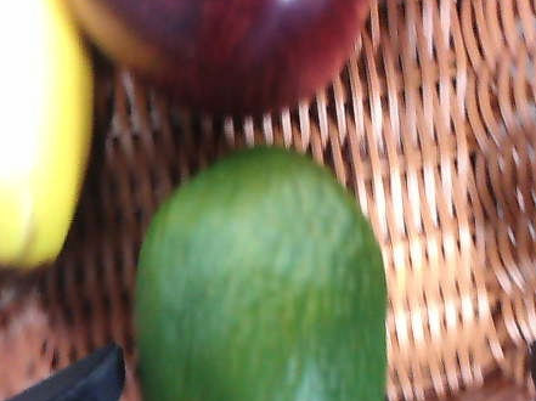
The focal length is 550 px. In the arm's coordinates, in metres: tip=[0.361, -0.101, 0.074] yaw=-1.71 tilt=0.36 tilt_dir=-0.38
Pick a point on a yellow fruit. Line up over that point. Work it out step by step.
Yellow fruit: at (5, 112)
Going straight down, the gripper lands at: (334, 355)
Gap right in the picture ≈ -0.069 m
Gap up in the picture ≈ 0.053 m
Picture right, in the arm's axes = (cos(yaw), sin(yaw)) = (cos(-1.71), sin(-1.71)) = (-0.139, -0.990)
Picture up, in the arm's axes = (-sin(yaw), cos(yaw)) = (0.990, -0.139)
Move = gap right × picture right + gap up × picture up = -0.069 × (-0.139, -0.990) + 0.053 × (0.990, -0.139) = (0.062, 0.061) m
Goal = tip + move = (0.361, -0.101) + (0.062, 0.061) = (0.423, -0.040) m
Distance to move = √(0.062² + 0.061²) = 0.087 m
Lined up to begin with (within 0.02 m)? 0.087 ≥ 0.02, so no
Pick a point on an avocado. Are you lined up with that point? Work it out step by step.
Avocado: at (260, 326)
Going straight down, the gripper lands at: (334, 355)
Gap right in the picture ≈ -0.015 m
Gap up in the picture ≈ 0.009 m
Picture right, in the arm's axes = (cos(yaw), sin(yaw)) = (cos(-1.71), sin(-1.71)) = (-0.139, -0.990)
Picture up, in the arm's axes = (-sin(yaw), cos(yaw)) = (0.990, -0.139)
Move = gap right × picture right + gap up × picture up = -0.015 × (-0.139, -0.990) + 0.009 × (0.990, -0.139) = (0.011, 0.014) m
Goal = tip + move = (0.361, -0.101) + (0.011, 0.014) = (0.372, -0.087) m
Distance to move = √(0.011² + 0.014²) = 0.018 m
Lined up (within 0.02 m)? 0.018 < 0.02, so yes
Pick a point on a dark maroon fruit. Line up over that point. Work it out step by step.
Dark maroon fruit: at (225, 3)
Going straight down, the gripper lands at: (334, 355)
Gap right in the picture ≈ -0.021 m
Gap up in the picture ≈ 0.070 m
Picture right, in the arm's axes = (cos(yaw), sin(yaw)) = (cos(-1.71), sin(-1.71)) = (-0.139, -0.990)
Picture up, in the arm's axes = (-sin(yaw), cos(yaw)) = (0.990, -0.139)
Move = gap right × picture right + gap up × picture up = -0.021 × (-0.139, -0.990) + 0.070 × (0.990, -0.139) = (0.072, 0.011) m
Goal = tip + move = (0.361, -0.101) + (0.072, 0.011) = (0.433, -0.090) m
Distance to move = √(0.072² + 0.011²) = 0.073 m
Lined up to begin with (within 0.02 m)? 0.073 ≥ 0.02, so no
